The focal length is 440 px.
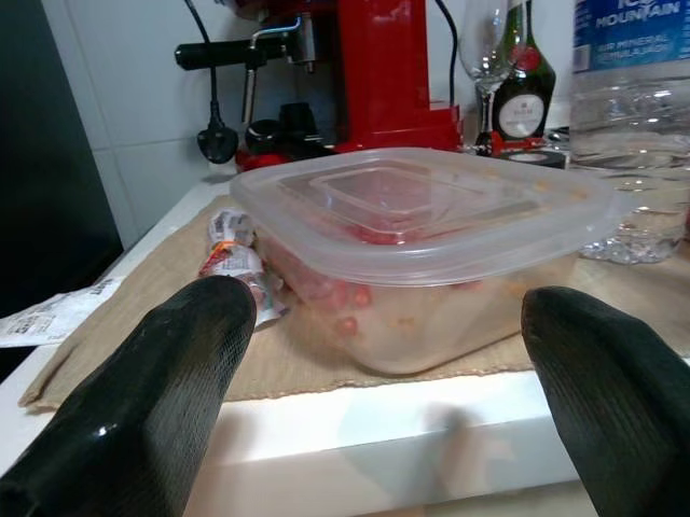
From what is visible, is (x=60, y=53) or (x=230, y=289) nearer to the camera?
(x=230, y=289)

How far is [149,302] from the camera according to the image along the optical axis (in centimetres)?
24.3

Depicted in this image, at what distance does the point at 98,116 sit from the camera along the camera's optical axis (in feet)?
1.98

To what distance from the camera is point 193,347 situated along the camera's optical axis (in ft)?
0.23

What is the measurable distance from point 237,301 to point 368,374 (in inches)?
3.49

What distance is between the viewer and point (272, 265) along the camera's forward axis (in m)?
0.23

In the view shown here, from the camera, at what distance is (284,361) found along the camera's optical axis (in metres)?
0.18

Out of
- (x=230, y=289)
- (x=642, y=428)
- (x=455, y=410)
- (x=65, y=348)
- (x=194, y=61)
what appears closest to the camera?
(x=642, y=428)

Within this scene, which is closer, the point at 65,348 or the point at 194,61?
the point at 65,348

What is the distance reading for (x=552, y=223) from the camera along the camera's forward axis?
14.9cm

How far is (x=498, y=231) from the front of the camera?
0.14 m

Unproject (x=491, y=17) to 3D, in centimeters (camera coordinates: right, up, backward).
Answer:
(16.9, 29.0, -51.7)

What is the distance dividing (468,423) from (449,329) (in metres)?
0.03

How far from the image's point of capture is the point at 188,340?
7.0 centimetres

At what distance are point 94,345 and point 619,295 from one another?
9.88 inches

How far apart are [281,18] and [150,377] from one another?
50.3 cm

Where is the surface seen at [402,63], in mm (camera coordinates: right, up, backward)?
(55, 203, -446)
